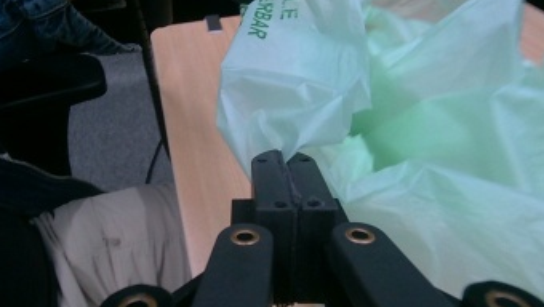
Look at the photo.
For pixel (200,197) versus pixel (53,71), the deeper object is pixel (53,71).
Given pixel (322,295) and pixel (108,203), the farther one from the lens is pixel (108,203).
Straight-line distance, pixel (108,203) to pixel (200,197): 5.8 inches.
